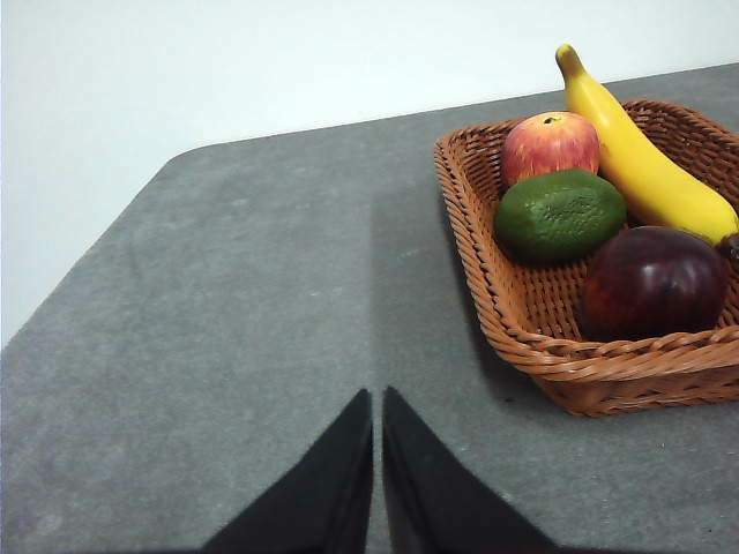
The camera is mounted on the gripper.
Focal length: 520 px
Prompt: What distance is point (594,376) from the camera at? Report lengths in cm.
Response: 20.1 cm.

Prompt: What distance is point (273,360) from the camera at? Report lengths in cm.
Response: 32.2 cm.

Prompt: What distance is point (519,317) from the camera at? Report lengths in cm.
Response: 26.1 cm.

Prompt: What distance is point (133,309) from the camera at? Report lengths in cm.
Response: 39.3 cm.

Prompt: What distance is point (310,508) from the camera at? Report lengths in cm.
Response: 7.5 cm.

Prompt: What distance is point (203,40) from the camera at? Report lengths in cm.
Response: 64.8 cm.

